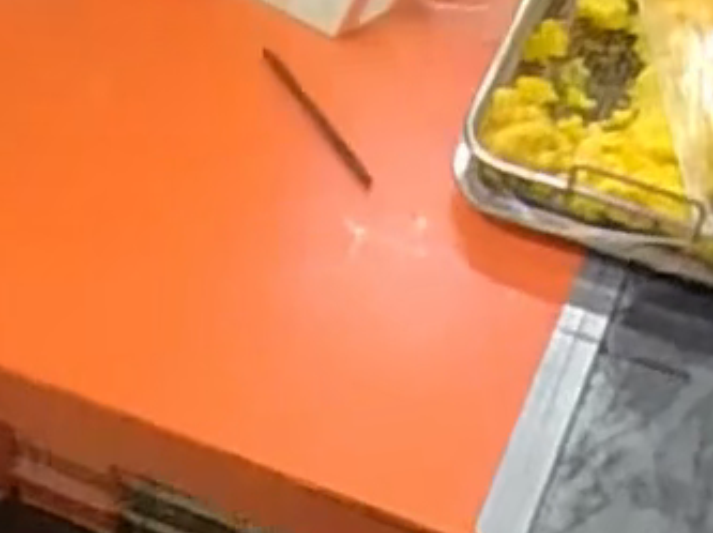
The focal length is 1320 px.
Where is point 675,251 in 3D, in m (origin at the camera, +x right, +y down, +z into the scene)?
(0.183, -0.008, 0.745)

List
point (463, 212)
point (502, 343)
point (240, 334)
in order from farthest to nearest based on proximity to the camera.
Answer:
point (240, 334) → point (502, 343) → point (463, 212)

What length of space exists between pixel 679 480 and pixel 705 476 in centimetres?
1.4

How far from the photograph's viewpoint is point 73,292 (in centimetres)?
109.1

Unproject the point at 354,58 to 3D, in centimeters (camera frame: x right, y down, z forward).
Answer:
(-0.1, -14.2, 89.8)

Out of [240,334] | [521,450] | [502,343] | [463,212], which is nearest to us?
[521,450]

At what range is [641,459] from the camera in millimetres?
700

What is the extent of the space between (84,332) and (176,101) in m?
0.230

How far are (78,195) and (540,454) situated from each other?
0.500 meters

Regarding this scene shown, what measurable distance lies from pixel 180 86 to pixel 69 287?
0.719ft

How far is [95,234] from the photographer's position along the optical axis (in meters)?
1.070

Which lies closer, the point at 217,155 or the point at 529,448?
the point at 529,448

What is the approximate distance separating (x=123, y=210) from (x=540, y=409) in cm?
45.6

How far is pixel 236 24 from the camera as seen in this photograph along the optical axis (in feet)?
3.007

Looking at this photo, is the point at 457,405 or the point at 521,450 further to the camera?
the point at 457,405

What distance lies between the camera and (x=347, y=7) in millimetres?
948

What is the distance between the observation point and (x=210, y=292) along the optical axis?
1.050 m

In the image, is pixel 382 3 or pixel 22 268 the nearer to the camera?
pixel 382 3

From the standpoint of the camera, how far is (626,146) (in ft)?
2.636

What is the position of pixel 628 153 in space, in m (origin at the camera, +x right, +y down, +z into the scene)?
(0.166, -0.069, 0.796)

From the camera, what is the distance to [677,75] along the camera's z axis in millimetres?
852

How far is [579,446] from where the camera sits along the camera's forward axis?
704 millimetres
